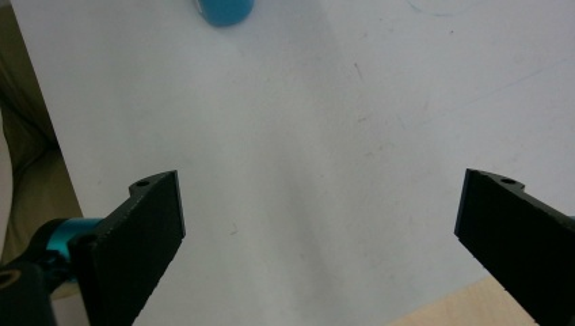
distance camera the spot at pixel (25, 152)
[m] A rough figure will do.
Approx. 0.35 m.

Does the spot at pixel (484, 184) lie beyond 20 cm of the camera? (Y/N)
N.

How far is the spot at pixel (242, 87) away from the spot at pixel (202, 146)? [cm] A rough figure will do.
Approx. 5 cm.

